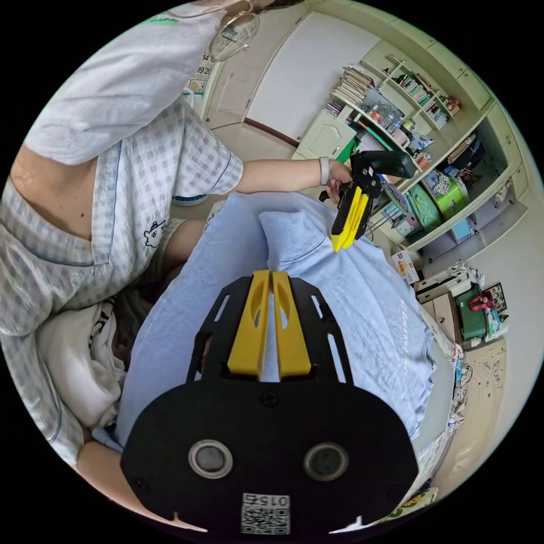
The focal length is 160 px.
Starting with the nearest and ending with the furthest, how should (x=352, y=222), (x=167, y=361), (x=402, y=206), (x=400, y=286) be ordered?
(x=167, y=361), (x=352, y=222), (x=400, y=286), (x=402, y=206)

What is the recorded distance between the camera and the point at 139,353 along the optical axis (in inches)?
6.38

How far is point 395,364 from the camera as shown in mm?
315

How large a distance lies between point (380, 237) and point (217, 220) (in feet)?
8.996

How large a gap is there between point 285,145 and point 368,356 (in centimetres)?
323.3

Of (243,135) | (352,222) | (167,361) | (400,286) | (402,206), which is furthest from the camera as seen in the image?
(243,135)

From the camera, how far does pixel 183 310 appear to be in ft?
0.694

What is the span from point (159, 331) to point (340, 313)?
1.028 feet

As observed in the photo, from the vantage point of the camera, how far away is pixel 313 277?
0.296 meters

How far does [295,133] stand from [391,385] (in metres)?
3.558

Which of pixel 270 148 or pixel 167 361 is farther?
pixel 270 148

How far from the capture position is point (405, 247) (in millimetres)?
2252

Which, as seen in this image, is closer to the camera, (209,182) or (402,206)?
(209,182)

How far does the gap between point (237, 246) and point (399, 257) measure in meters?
2.737

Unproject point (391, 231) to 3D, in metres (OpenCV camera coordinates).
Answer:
(2.124, -0.756, 2.282)

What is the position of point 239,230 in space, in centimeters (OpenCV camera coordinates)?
(-5.8, -8.3, 29.2)

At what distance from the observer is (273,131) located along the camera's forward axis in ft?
7.732

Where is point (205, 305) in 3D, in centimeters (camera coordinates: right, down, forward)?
(-9.4, 4.4, 22.0)

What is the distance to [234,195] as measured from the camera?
1.110 ft

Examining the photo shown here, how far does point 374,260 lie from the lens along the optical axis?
46.6cm

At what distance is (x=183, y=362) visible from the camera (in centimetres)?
17.7

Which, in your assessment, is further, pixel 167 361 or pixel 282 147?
pixel 282 147

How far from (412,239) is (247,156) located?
3.104 meters
